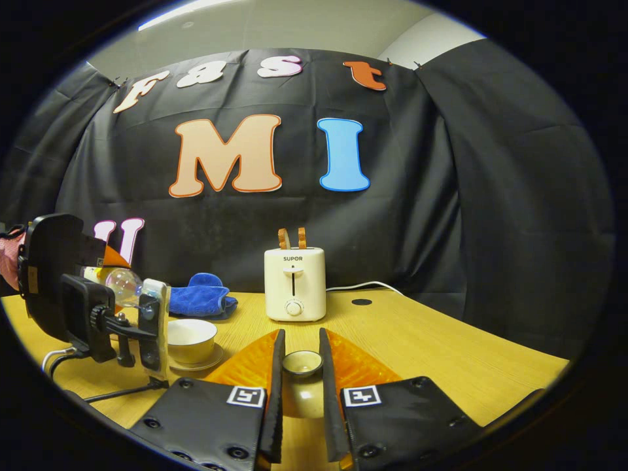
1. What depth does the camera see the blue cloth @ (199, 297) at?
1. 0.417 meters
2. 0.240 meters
1.
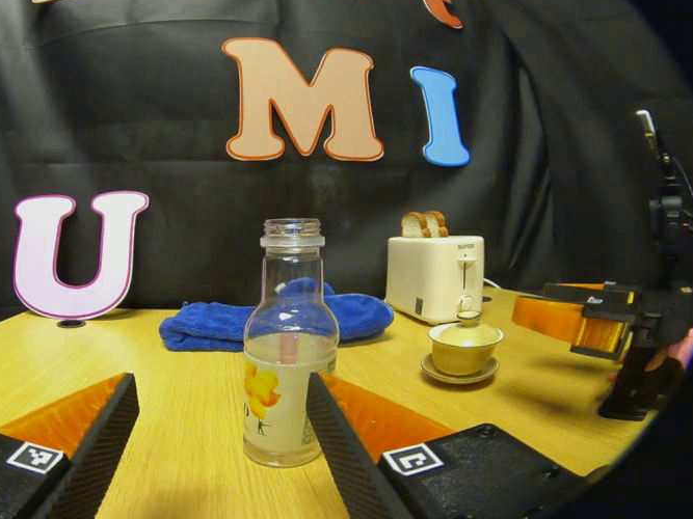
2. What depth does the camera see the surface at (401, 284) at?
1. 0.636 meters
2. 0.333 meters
1.
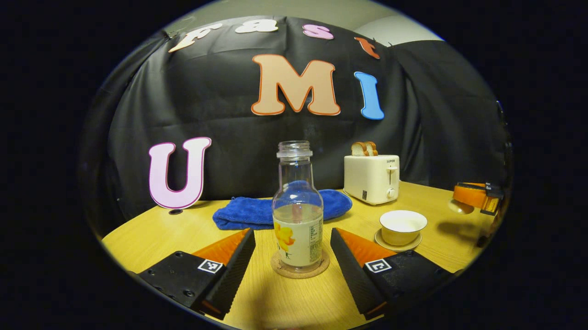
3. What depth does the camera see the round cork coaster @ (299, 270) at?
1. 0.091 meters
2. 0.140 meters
2.
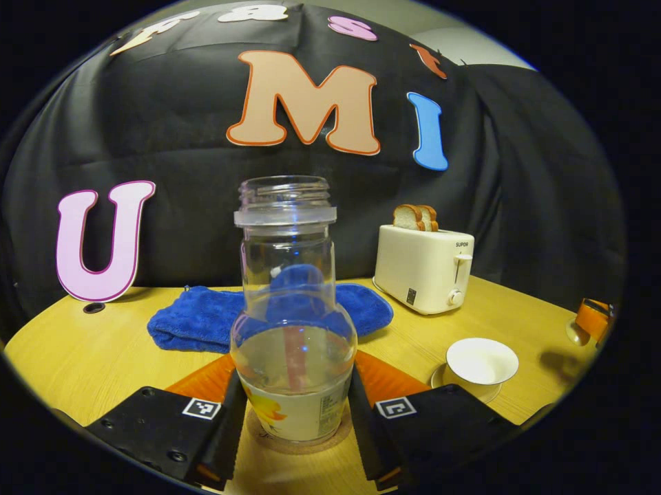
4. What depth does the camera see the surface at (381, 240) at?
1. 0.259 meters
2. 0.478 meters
2.
